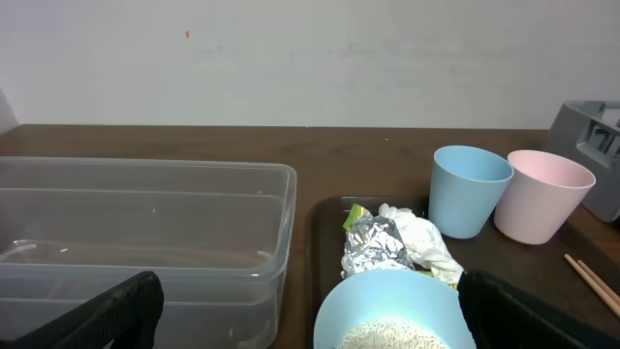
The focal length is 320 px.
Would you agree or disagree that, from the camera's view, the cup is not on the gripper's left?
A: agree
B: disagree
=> A
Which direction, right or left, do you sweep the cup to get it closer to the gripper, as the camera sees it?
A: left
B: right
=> A
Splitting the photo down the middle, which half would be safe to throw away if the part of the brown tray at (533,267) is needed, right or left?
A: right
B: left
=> B
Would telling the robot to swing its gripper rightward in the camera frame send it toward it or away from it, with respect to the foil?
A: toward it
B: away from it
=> A
